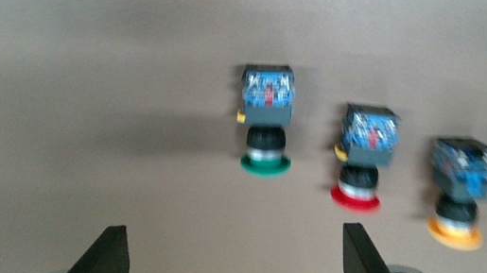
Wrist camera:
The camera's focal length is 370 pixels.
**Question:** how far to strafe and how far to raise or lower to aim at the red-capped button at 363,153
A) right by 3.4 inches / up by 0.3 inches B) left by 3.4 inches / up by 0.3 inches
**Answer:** A

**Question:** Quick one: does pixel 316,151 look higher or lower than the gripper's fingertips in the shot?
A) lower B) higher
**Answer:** B

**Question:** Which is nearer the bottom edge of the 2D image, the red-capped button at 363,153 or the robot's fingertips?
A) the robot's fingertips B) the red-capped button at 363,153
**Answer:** A

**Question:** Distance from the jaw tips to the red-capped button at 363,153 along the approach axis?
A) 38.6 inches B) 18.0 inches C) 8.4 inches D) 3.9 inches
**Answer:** D

